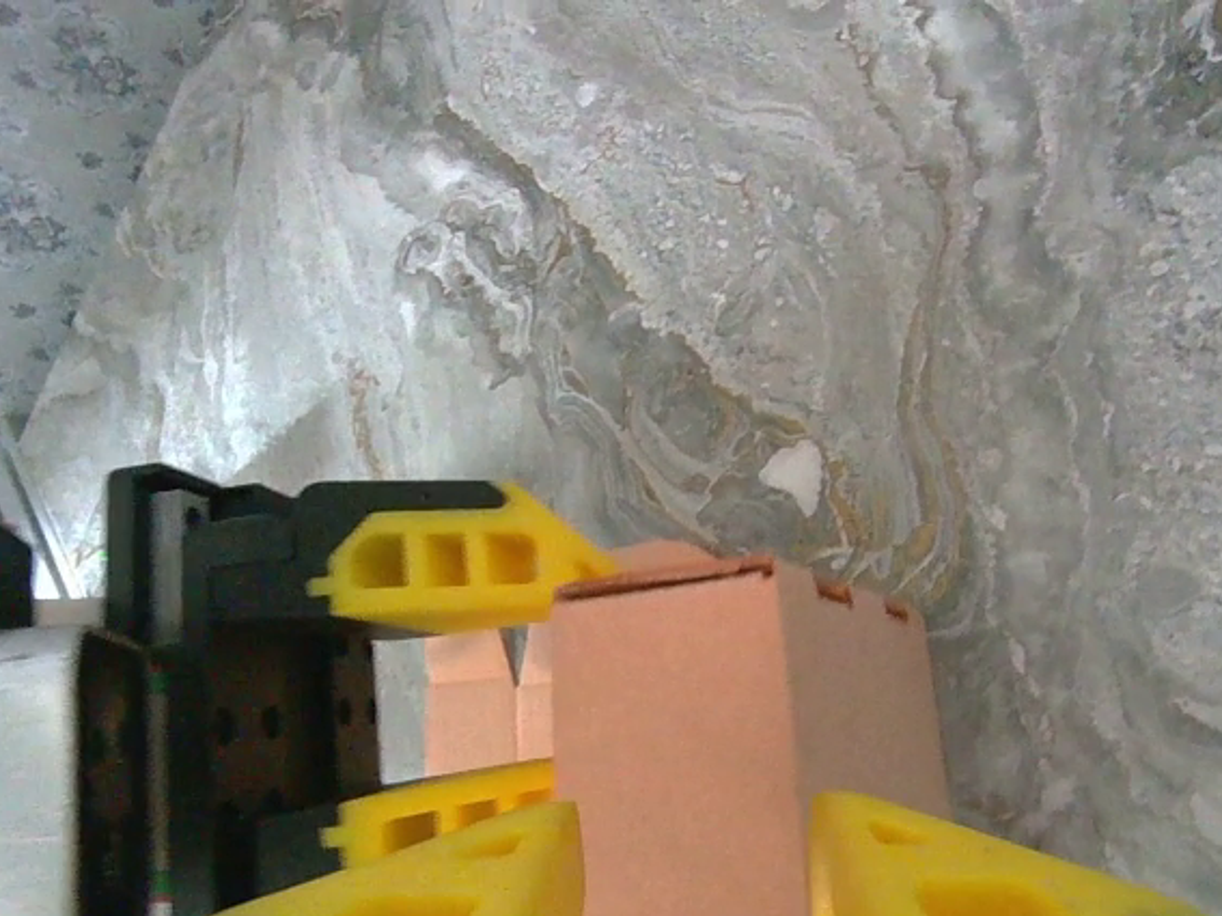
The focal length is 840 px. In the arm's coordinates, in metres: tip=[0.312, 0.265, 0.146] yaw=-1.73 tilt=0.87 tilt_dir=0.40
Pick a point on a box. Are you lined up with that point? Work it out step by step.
Box: at (738, 736)
Going straight down, the gripper lands at: (987, 784)
Gap right in the image ≈ -0.011 m
Gap up in the image ≈ 0.011 m
Image right, in the arm's axes = (cos(yaw), sin(yaw)) = (cos(-1.73), sin(-1.73)) = (-0.159, -0.987)
Image up, in the arm's axes = (-sin(yaw), cos(yaw)) = (0.987, -0.159)
Move = gap right × image right + gap up × image up = -0.011 × (-0.159, -0.987) + 0.011 × (0.987, -0.159) = (0.013, 0.009) m
Goal = tip + move = (0.312, 0.265) + (0.013, 0.009) = (0.325, 0.274) m
Distance to move = √(0.013² + 0.009²) = 0.016 m
Lined up (within 0.02 m)? 0.016 < 0.02, so yes
